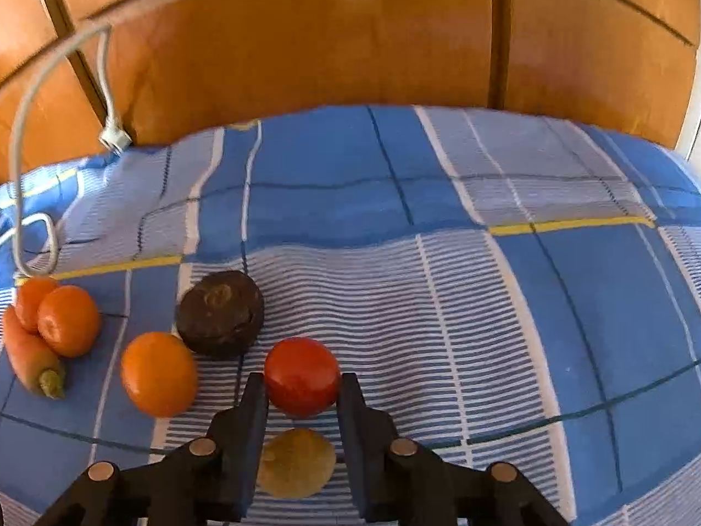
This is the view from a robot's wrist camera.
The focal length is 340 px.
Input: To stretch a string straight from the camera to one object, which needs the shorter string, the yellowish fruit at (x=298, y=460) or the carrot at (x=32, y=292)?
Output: the yellowish fruit
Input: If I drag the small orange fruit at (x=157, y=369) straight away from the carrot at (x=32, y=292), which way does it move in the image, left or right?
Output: right
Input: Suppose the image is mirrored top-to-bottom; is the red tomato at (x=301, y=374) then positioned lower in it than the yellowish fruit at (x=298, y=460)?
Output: yes
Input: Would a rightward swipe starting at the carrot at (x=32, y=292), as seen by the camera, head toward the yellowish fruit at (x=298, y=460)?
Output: yes
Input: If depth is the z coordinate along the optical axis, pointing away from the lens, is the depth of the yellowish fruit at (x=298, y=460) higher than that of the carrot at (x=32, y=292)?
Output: no
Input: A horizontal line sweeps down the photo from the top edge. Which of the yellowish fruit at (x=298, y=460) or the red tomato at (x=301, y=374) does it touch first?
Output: the red tomato
